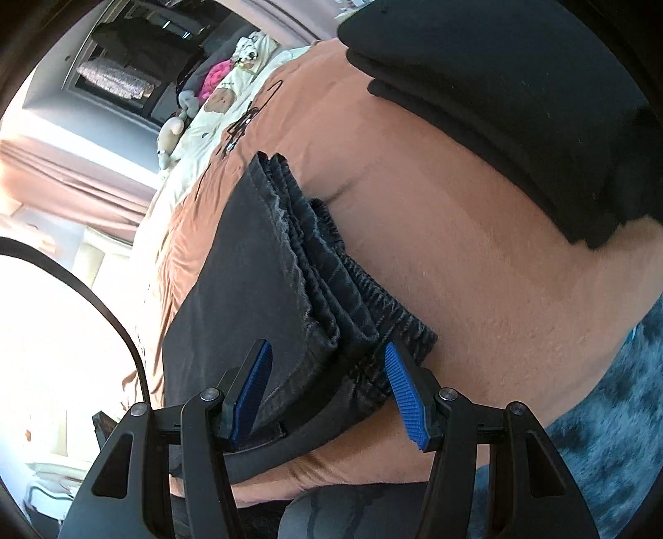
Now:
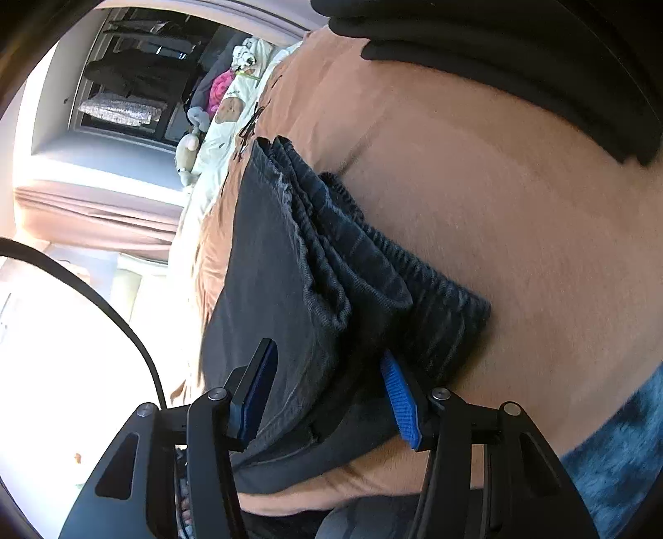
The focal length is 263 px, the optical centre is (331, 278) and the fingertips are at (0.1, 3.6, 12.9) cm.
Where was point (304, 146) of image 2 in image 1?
[295, 162]
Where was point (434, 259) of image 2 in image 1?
[400, 294]
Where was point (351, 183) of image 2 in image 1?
[337, 214]
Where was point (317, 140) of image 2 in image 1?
[309, 161]
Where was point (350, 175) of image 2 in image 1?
[337, 206]
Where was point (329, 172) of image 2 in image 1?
[318, 199]
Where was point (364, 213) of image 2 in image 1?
[345, 245]
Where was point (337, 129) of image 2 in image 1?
[331, 157]
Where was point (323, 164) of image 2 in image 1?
[312, 188]
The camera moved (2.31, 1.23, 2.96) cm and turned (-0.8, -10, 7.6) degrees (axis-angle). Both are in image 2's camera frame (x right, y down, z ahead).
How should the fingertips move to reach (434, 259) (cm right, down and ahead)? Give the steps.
Same point in image 1: (400, 294)
Lens distortion: too large to triangulate
Depth by eye: about 13.8 cm
Right of the camera: about 5.7 cm
Down from the camera: about -1.1 cm
Offset = (right, down, depth) - fingertips = (5.7, -1.1, 13.8) - (0.1, 3.6, 12.9) = (5.6, -4.7, 0.9) cm
If I closed now, would that point be between the fingertips? no
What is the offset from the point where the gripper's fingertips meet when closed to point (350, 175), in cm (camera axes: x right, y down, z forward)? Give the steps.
Same point in image 1: (337, 206)
Lens distortion: small
Corrected for the turn = (337, 206) rotated by (0.8, 10, -7.6) degrees = (373, 198)
Disparity in x = 373 - 350 = 23 px
Pixels from centre = 373 - 331 = 42 px
Depth = (focal length * move right - pixels from centre * move ahead) / disparity = (263 * 2.31 - 42 * 2.96) / 23 = (607.53 - 124.32) / 23 = 483.21 / 23 = 21.0 cm
Right of the camera: about 1.7 cm
Down from the camera: about -8.7 cm
Offset = (right, down, depth) - fingertips = (1.7, -8.7, 21.0) - (0.1, 3.6, 12.9) = (1.6, -12.3, 8.1) cm
If I closed now, would that point be between the fingertips? no
